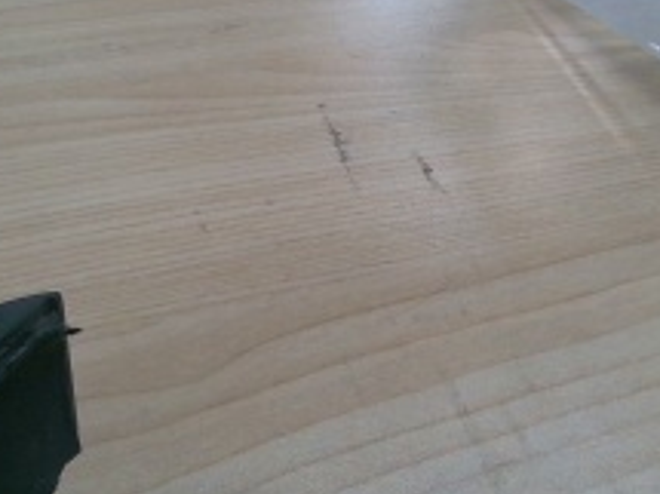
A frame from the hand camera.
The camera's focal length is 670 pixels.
Find the distance between pixel (35, 87) and the camera. (in meters) 0.274
If you measured straight from pixel (62, 194) to pixel (240, 305) with a ruler, what would you get (meters)? 0.081
Estimate the camera's range to pixel (151, 461). (in meters) 0.163
Who is nearer to the camera, pixel (164, 225) or pixel (305, 7)? pixel (164, 225)
How far from the camera would you say pixel (504, 204) is (meters)? 0.235
